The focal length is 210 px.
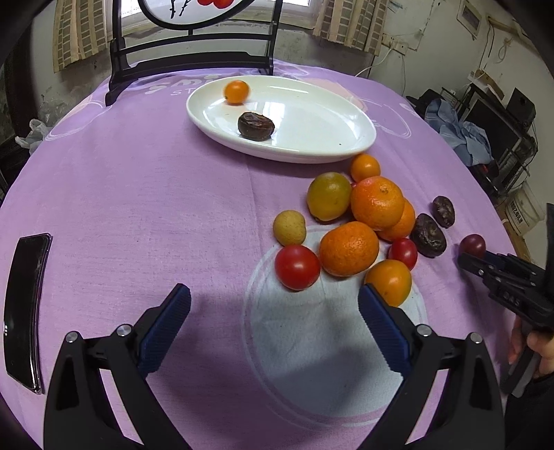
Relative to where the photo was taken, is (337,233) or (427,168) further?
(427,168)

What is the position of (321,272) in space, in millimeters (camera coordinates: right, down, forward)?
(36, 34, 157)

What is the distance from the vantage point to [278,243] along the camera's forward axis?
165 mm

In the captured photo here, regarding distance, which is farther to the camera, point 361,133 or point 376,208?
point 361,133

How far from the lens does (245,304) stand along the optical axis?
13.6 cm

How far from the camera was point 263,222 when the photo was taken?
0.174 metres

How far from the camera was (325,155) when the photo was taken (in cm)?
18.4

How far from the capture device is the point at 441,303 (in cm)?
15.2

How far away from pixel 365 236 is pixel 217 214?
0.379 ft

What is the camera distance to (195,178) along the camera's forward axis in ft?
0.626

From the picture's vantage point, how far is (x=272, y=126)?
8.71 inches

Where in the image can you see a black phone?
(24,308)

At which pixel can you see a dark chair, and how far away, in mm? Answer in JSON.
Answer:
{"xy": [190, 59], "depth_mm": 323}

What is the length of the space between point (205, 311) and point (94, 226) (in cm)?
13.1

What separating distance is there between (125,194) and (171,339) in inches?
6.05

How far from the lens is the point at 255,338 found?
0.406 ft

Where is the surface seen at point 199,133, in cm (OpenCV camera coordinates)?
(-9.1, -11.7, 23.3)

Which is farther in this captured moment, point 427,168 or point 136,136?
point 427,168

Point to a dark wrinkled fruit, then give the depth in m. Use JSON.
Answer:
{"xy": [256, 126], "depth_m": 0.211}

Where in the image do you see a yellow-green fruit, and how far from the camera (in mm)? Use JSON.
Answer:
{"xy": [289, 227], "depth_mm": 152}

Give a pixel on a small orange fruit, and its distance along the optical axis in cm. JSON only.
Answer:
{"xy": [236, 92], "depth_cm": 26.1}

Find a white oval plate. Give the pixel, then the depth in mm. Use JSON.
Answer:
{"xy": [332, 138], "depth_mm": 257}
